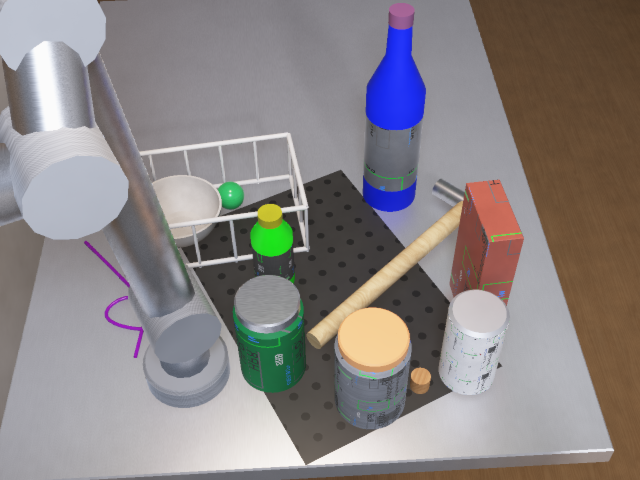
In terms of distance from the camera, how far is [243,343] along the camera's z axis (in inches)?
35.30

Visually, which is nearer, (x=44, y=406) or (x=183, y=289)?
(x=183, y=289)

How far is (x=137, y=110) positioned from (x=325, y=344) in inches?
21.55

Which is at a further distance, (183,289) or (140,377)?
(140,377)

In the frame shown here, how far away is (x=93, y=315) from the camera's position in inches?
40.86

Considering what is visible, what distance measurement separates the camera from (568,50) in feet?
9.60

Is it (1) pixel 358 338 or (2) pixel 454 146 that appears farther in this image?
(2) pixel 454 146

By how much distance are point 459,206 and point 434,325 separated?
19.1 cm

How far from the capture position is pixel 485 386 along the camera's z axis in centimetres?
94.3

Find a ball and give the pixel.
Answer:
(231, 195)

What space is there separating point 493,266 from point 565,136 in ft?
6.07

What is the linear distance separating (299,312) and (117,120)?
12.76 inches

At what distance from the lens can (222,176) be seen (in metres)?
1.17

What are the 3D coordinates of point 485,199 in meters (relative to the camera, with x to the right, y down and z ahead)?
(0.184, -0.045, 0.909)

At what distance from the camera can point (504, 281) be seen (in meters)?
0.92

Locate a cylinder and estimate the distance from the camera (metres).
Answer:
[420,380], 0.943 metres

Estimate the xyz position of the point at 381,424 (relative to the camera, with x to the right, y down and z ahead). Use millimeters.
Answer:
(69, 206, 912)

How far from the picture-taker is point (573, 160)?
253.8cm

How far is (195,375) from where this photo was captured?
93.5 centimetres
